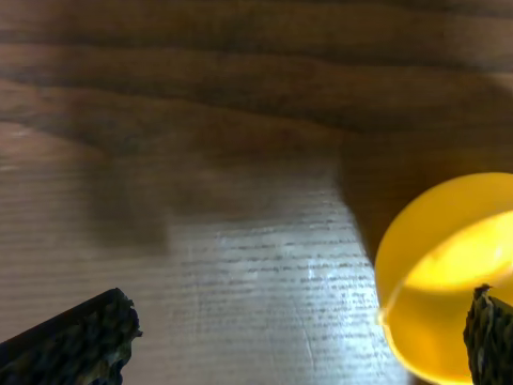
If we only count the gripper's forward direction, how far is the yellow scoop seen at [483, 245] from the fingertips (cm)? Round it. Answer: About 3 cm along the axis.
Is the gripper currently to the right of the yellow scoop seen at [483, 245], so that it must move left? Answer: No
